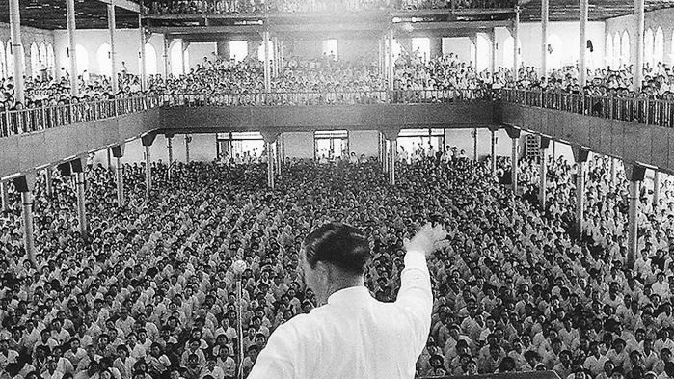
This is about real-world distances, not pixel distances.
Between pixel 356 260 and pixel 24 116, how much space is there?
1827cm

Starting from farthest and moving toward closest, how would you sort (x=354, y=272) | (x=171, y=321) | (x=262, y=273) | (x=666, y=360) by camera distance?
(x=262, y=273) → (x=171, y=321) → (x=666, y=360) → (x=354, y=272)

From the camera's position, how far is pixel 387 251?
2095 centimetres

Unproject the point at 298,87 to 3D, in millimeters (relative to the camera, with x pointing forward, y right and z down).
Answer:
(37520, -1593, -4222)

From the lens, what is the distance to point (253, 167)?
1624 inches

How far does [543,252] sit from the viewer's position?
20.1m

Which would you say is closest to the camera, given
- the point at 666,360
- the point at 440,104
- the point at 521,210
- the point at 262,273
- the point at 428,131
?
the point at 666,360

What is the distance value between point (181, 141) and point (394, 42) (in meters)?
12.3

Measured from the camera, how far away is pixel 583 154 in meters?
24.2

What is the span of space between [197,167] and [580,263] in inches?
960

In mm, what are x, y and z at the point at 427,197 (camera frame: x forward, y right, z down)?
(29704, 2966, 253)

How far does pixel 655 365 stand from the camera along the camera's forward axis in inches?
485

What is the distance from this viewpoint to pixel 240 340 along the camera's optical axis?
17.1 feet

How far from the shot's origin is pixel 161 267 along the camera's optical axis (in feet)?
62.7

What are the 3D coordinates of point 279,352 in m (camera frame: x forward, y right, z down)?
(3.36, -0.21, 0.60)

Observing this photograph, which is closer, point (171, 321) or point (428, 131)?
point (171, 321)

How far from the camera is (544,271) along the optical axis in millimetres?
17698

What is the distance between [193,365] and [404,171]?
85.1 ft

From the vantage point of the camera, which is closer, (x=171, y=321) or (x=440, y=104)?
(x=171, y=321)

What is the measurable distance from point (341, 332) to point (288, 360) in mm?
293

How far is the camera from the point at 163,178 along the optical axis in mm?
37749

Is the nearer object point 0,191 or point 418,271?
point 418,271

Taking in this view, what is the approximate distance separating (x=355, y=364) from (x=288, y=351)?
35 centimetres
